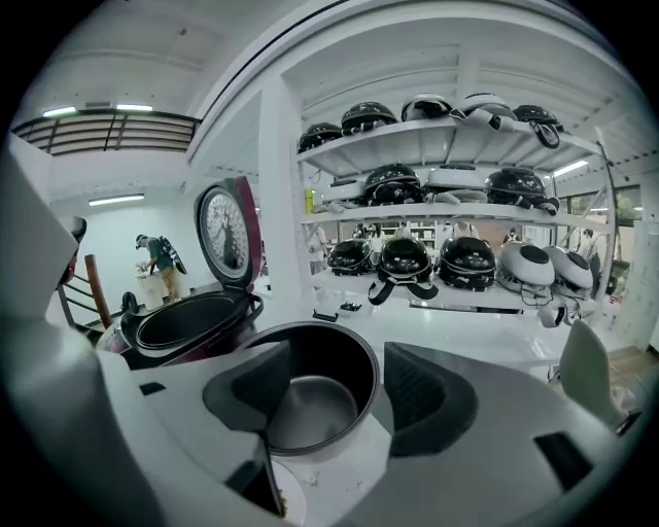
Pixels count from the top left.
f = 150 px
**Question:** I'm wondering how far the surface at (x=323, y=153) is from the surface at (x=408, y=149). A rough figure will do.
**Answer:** 55 cm

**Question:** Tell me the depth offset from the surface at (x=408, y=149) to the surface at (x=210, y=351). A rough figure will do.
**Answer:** -60 cm

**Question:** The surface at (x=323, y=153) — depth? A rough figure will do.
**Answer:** 84 cm

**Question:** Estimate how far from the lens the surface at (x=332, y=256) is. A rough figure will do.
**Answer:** 114 cm

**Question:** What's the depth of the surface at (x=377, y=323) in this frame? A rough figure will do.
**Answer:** 117 cm

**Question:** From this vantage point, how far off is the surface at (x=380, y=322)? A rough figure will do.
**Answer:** 118 cm

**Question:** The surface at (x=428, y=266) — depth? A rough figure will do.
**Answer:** 82 cm

